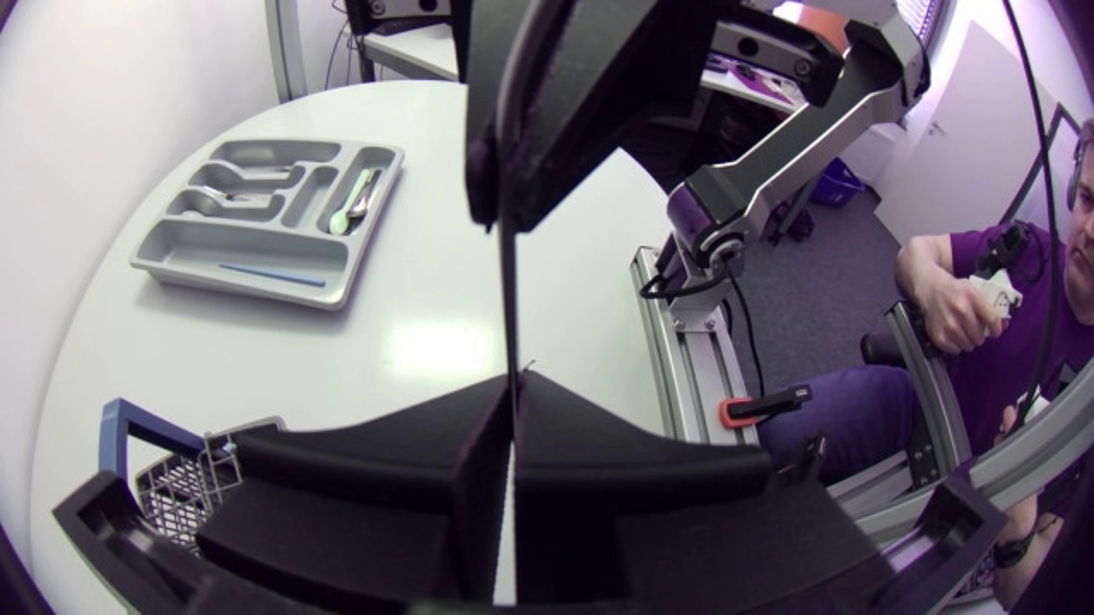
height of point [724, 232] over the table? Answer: Point [724, 232] is 15 cm above the table.
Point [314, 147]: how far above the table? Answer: Measured up from the table, point [314, 147] is at 4 cm.
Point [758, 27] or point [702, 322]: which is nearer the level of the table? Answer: Of point [758, 27] and point [702, 322], point [702, 322] is lower.
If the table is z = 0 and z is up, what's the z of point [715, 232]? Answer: Point [715, 232] is 15 cm above the table.
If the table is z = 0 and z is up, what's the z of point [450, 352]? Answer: Measured up from the table, point [450, 352] is at 0 cm.
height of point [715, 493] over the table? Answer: Relative to the table, the height of point [715, 493] is 30 cm.
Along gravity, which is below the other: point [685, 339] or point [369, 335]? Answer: Of point [685, 339] and point [369, 335], point [369, 335] is lower.
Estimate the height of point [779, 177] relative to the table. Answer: Measured up from the table, point [779, 177] is at 20 cm.
